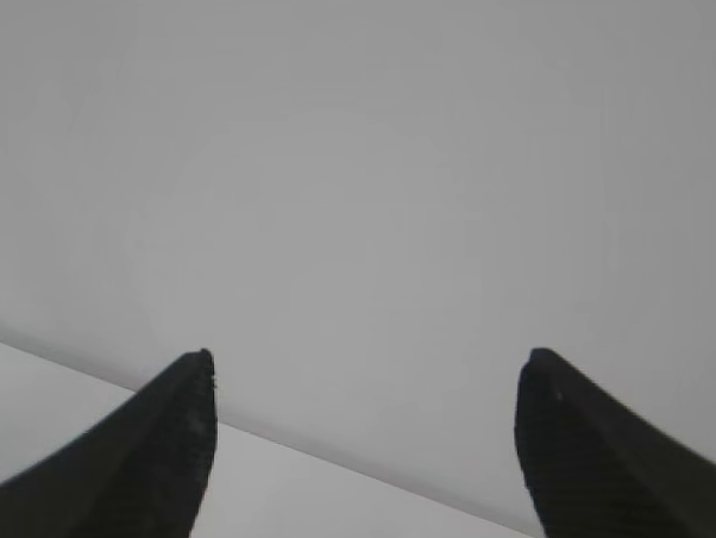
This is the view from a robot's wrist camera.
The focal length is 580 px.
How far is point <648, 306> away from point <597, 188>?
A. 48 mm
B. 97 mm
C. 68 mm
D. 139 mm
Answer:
B.
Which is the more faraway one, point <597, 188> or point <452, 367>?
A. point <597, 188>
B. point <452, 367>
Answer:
B.
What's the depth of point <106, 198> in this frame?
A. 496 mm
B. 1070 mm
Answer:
A.
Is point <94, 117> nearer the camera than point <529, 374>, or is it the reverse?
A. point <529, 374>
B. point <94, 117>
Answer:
A.
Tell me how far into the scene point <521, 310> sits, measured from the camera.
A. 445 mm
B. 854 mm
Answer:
A.
